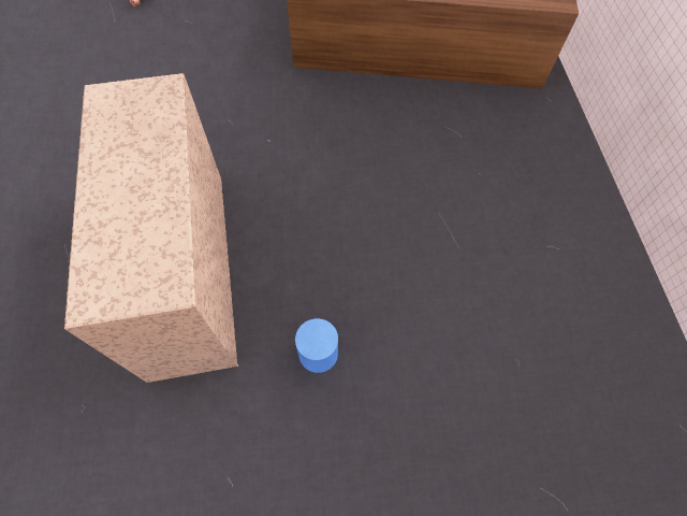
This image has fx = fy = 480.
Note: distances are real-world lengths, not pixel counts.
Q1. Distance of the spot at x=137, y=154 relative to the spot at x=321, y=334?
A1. 12.7 centimetres

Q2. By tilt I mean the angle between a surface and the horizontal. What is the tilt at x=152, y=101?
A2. 0°

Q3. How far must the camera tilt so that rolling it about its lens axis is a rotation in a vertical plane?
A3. 63°

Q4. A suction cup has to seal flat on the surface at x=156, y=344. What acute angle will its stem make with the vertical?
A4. 90°

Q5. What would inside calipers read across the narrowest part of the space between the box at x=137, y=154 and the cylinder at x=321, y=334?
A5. 3.5 centimetres

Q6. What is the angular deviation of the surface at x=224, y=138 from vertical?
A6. 90°

